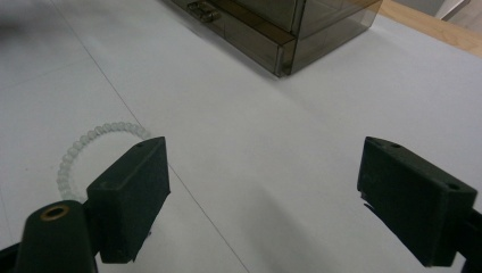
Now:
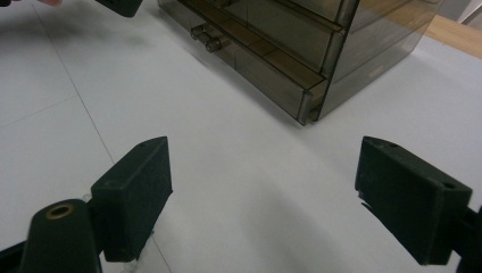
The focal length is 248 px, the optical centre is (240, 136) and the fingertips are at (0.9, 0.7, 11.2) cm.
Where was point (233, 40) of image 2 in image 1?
[223, 12]
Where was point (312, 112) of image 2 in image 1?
[285, 68]
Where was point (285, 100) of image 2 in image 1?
[265, 60]
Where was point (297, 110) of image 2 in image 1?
[274, 65]
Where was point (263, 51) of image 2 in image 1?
[250, 22]
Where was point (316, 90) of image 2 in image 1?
[288, 46]
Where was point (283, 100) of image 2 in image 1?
[263, 60]
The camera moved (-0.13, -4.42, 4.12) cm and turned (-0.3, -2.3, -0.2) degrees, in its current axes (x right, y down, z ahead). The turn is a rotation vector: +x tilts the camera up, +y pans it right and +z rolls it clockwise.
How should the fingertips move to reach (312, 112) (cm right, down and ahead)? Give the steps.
Same point in image 1: (285, 68)
Lens distortion: small
With the camera's turn undone = (285, 68) rotated by (0.3, 2.3, 0.2) degrees = (296, 66)
Disparity in y = 66 - 112 = -46 px
Pixels from centre = 66 - 136 = -70 px
Depth = (focal length * move down - pixels from centre * move ahead) / disparity = (248 * (-4.42) - (-70) * 4.12) / (-46) = (-1096.16 - (-288.4)) / (-46) = -807.76 / (-46) = 17.6 cm
Right of the camera = (x - centre x) * depth / focal length = (312 - 240) * 17.6 / 248 = 5.1 cm
Down from the camera = (y - centre y) * depth / focal length = (112 - 136) * 17.6 / 248 = -1.7 cm
Offset = (right, down, depth) - fingertips = (5.1, -1.7, 17.6) - (0.9, 0.7, 11.2) = (4.2, -2.4, 6.4) cm
If I closed now, would that point be between the fingertips? no
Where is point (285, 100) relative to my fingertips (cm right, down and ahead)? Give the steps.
Same point in image 1: (265, 60)
Lens distortion: small
With the camera's turn undone = (265, 60) rotated by (0.3, 2.3, 0.2) degrees = (275, 58)
Disparity in y = 58 - 100 = -42 px
Pixels from centre = 58 - 136 = -78 px
Depth = (focal length * move down - pixels from centre * move ahead) / disparity = (248 * (-4.42) - (-78) * 4.12) / (-42) = (-1096.16 - (-321.36)) / (-42) = -774.8 / (-42) = 18.4 cm
Right of the camera = (x - centre x) * depth / focal length = (285 - 240) * 18.4 / 248 = 3.3 cm
Down from the camera = (y - centre y) * depth / focal length = (100 - 136) * 18.4 / 248 = -2.7 cm
Offset = (right, down, depth) - fingertips = (3.3, -2.7, 18.4) - (0.9, 0.7, 11.2) = (2.4, -3.4, 7.2) cm
If I closed now, would that point be between the fingertips? no
